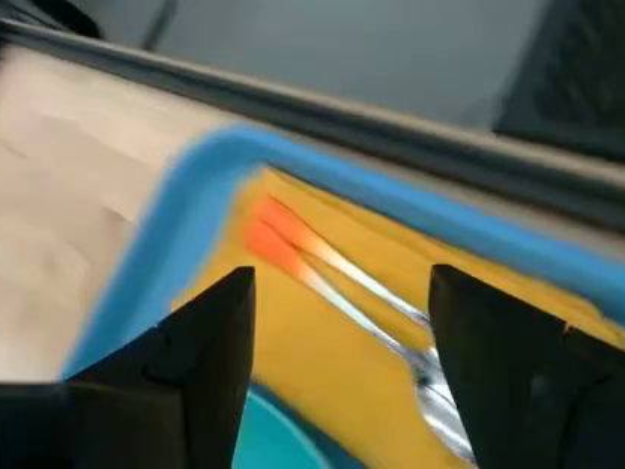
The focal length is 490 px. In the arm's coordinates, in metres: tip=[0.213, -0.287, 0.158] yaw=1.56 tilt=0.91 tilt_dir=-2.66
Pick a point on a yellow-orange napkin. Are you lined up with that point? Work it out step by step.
Yellow-orange napkin: pixel (326, 366)
Going straight down, the gripper lands at: (478, 349)
Offset right in the image: about -0.079 m
Offset up in the image: about -0.004 m
Image right, in the arm's axes = (cos(yaw), sin(yaw)) = (cos(1.56), sin(1.56)) = (0.011, 1.000)
Image up, in the arm's axes = (-sin(yaw), cos(yaw)) = (-1.000, 0.011)
Move = offset right * image right + offset up * image up = -0.079 * (0.011, 1.000) + (-0.004) * (-1.000, 0.011) = (0.003, -0.079) m
Target = tip + move = (0.213, -0.287) + (0.003, -0.079) = (0.216, -0.366) m
Distance to move = sqrt(0.003^2 + (-0.079)^2) = 0.079 m
Lined up (within 0.02 m)? 0.079 >= 0.02, so no
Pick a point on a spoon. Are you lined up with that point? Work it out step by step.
Spoon: pixel (266, 244)
Going straight down, the gripper lands at: (478, 349)
Offset right in the image: about -0.117 m
Offset up in the image: about 0.070 m
Image right, in the arm's axes = (cos(yaw), sin(yaw)) = (cos(1.56), sin(1.56)) = (0.011, 1.000)
Image up, in the arm's axes = (-sin(yaw), cos(yaw)) = (-1.000, 0.011)
Move = offset right * image right + offset up * image up = -0.117 * (0.011, 1.000) + 0.070 * (-1.000, 0.011) = (-0.071, -0.116) m
Target = tip + move = (0.213, -0.287) + (-0.071, -0.116) = (0.142, -0.403) m
Distance to move = sqrt((-0.071)^2 + (-0.116)^2) = 0.136 m
Lined up (within 0.02 m)? 0.136 >= 0.02, so no
